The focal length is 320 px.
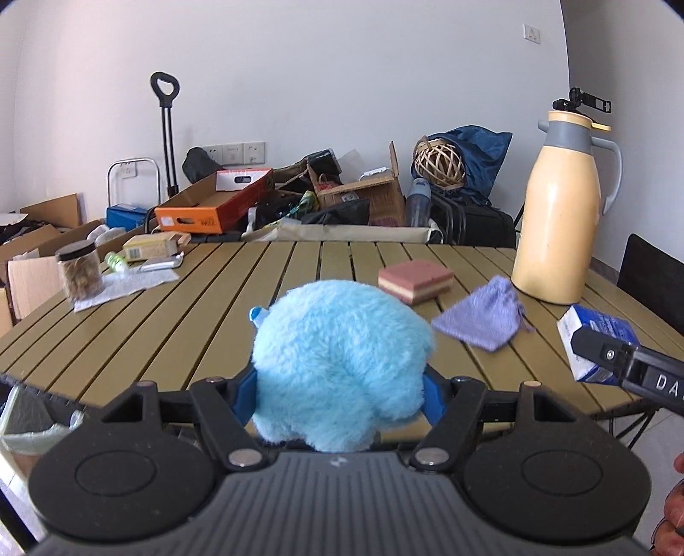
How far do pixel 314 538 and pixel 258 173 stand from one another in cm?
104.6

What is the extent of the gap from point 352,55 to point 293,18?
297 mm

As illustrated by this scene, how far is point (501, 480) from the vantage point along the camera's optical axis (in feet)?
0.158

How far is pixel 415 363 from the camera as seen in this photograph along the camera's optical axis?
0.121 meters

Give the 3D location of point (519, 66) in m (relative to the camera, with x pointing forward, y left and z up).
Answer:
(0.993, -0.795, 0.969)

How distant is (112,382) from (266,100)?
3.753 feet

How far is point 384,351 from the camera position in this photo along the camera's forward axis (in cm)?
12.1

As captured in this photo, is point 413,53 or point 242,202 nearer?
point 242,202

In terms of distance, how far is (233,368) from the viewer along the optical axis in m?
0.307

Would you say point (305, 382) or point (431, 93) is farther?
point (431, 93)

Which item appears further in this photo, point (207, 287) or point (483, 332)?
point (207, 287)

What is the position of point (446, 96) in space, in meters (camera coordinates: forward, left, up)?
(1.064, -0.424, 0.754)

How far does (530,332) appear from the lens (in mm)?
364

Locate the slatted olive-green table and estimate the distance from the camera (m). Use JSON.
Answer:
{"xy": [205, 308], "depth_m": 0.421}

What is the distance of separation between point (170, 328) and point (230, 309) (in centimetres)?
8.9

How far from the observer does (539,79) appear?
3.312 feet

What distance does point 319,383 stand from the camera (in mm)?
117

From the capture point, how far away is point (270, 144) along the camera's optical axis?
1135mm
